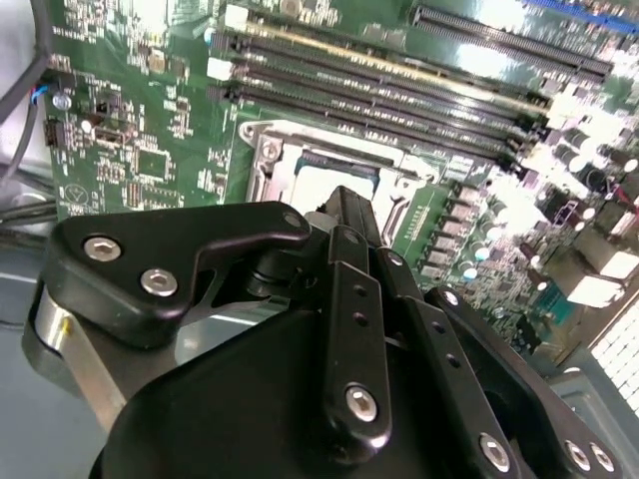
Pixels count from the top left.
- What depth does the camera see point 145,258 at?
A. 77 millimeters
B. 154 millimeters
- A
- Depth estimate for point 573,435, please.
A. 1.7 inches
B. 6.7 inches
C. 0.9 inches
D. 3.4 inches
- D
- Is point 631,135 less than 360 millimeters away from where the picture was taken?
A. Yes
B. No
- A
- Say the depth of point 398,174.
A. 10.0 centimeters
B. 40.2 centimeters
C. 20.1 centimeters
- C
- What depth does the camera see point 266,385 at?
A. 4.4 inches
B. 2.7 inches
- B
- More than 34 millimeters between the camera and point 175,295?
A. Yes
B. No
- A
